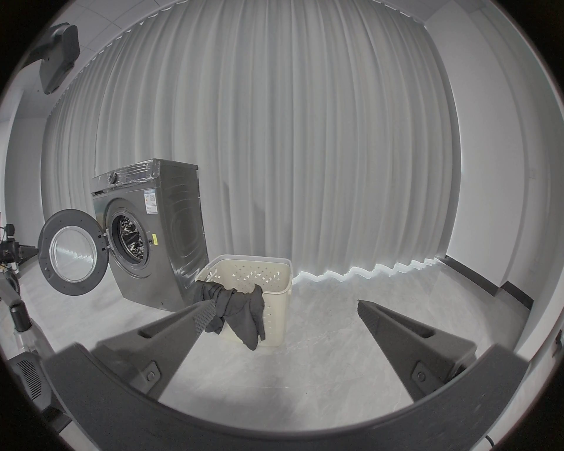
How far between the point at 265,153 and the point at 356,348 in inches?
45.11

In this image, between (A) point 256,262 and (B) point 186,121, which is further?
(B) point 186,121

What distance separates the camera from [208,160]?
891 millimetres

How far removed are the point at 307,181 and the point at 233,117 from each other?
612 millimetres

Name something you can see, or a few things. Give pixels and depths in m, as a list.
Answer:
- laundry basket [277, 311]: 0.511 m

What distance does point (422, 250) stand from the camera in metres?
1.072

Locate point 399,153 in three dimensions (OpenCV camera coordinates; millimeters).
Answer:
(853, -523, 879)

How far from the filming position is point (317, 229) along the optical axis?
101.9 centimetres

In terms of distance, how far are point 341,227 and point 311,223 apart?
218 mm

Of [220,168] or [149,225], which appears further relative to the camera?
[220,168]

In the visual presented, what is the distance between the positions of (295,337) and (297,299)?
287mm

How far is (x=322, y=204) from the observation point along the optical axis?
0.967m

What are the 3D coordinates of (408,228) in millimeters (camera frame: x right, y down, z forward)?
(1038, 25, 1038)

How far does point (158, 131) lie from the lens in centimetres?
82.3

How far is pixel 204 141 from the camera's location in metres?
0.844

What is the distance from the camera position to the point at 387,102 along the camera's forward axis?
74.4 cm

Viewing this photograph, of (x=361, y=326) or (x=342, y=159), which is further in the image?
(x=342, y=159)

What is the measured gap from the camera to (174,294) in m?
0.671
